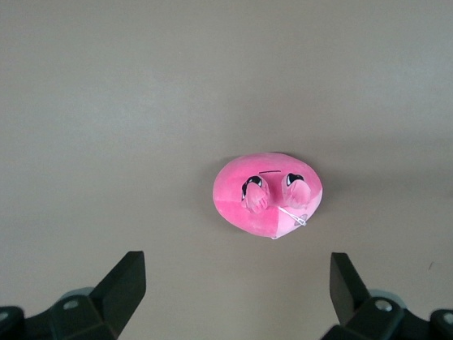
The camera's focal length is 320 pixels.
the pink toy L/R of the jaws: right
the pink toy offset from the fingertips along pointing direction: 34.2 cm
